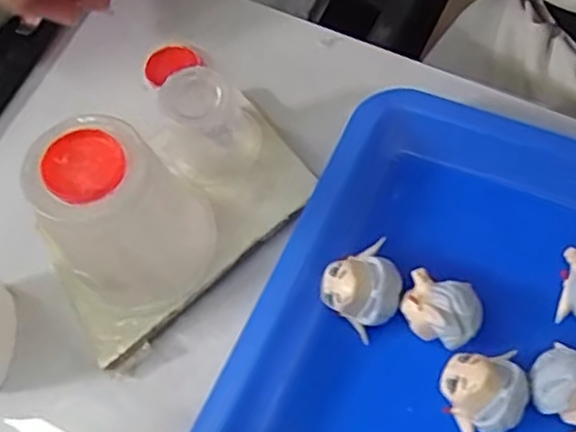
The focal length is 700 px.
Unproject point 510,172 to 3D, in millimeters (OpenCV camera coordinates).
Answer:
(92, -18, 281)

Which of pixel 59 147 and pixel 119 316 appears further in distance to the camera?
pixel 119 316

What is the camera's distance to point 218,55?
12.94 inches

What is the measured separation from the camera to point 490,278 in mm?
263

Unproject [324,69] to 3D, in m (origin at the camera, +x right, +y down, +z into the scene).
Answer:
(0.017, -0.067, 0.319)

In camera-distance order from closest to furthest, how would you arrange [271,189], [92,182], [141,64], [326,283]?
[92,182], [326,283], [271,189], [141,64]

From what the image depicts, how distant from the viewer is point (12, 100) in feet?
1.092

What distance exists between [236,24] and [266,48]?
22 millimetres

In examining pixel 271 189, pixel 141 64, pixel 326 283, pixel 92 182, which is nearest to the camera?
pixel 92 182

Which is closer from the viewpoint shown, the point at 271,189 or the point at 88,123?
the point at 88,123

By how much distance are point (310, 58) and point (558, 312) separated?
0.520ft

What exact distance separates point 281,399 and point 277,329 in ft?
0.093

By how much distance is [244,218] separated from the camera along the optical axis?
0.279 meters

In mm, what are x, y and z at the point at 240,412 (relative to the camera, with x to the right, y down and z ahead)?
(-15, 65, 234)

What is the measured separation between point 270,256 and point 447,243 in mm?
71

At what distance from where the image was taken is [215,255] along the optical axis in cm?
27.3

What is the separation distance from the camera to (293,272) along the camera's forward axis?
251mm

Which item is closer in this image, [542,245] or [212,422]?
[212,422]

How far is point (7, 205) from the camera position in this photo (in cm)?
31.3

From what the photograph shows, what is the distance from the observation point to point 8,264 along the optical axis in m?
0.297

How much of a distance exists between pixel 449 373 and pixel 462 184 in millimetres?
86

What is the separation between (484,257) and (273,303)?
86 millimetres

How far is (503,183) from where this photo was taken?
0.919 feet
